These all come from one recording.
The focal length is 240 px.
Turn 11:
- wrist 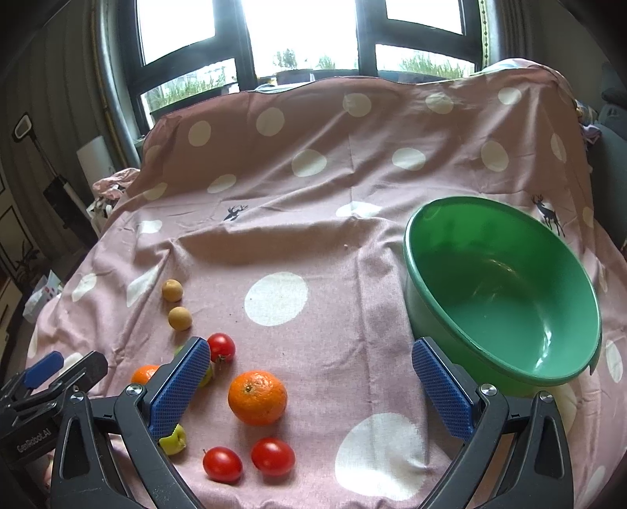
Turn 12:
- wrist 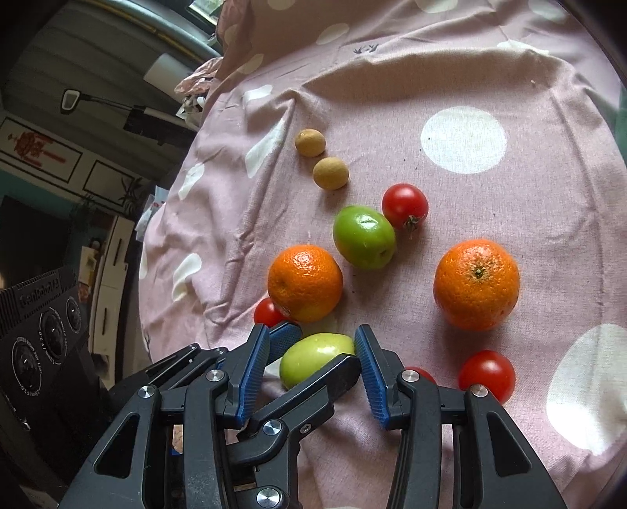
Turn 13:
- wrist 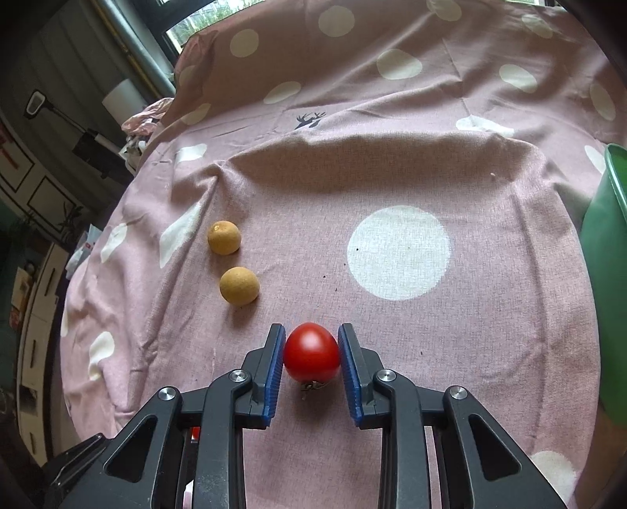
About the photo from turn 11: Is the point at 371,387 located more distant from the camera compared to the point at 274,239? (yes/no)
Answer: No.
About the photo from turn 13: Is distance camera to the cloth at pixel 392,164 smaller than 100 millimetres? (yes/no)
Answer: No.
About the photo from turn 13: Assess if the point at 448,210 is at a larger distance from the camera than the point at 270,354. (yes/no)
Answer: Yes.
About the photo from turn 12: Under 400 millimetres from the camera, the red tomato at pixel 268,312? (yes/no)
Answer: Yes.
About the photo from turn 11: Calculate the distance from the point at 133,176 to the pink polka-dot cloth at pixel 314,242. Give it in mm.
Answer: 694 millimetres.
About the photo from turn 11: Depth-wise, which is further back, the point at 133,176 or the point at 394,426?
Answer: The point at 133,176.
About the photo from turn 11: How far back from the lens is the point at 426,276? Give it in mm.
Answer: 221 millimetres.
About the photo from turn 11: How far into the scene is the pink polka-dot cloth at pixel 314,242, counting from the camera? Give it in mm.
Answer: 277 millimetres.
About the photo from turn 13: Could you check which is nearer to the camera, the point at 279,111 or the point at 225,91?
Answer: The point at 279,111.
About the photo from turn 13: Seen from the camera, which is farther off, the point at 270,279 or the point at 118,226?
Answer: The point at 118,226.
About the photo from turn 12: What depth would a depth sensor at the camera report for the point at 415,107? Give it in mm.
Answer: 156 millimetres.
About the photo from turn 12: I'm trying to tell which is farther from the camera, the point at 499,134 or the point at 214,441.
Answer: The point at 499,134.
